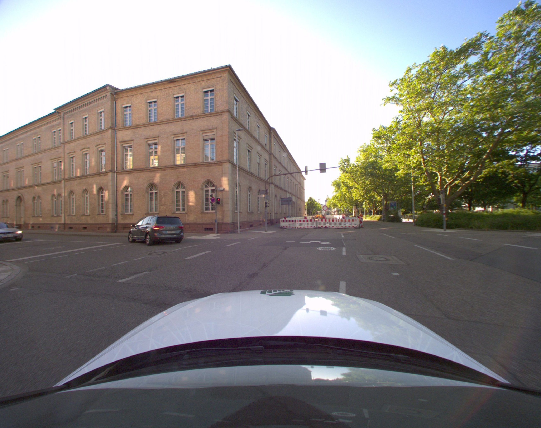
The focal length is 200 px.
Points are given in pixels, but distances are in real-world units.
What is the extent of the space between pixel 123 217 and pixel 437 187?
30607mm

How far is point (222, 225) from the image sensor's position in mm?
16793

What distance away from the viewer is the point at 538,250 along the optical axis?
7457 mm

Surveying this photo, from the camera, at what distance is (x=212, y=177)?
1718cm

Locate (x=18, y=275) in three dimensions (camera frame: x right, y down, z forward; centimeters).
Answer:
(-744, 179, 588)

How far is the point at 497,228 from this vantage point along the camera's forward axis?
619 inches

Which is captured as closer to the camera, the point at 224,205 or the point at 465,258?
the point at 465,258

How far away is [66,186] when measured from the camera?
75.9 feet

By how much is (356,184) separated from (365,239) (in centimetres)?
3303

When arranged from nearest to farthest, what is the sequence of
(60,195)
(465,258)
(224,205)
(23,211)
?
(465,258) → (224,205) → (60,195) → (23,211)

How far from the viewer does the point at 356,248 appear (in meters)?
8.60

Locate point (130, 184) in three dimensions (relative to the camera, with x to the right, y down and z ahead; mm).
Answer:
(-13773, -2700, 19425)

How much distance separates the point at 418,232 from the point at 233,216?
1505 cm

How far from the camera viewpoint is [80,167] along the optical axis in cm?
2192

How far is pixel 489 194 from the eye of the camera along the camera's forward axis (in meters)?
28.8

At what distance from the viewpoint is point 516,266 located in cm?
545

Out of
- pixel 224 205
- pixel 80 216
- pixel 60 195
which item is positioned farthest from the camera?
pixel 60 195

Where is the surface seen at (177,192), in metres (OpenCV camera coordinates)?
(-8.87, -1.87, 18.59)

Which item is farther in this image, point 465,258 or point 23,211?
point 23,211

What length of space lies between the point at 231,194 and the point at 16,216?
36.3m

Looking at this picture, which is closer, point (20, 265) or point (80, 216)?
point (20, 265)

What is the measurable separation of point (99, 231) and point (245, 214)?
1467cm

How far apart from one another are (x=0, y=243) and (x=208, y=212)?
1353 cm
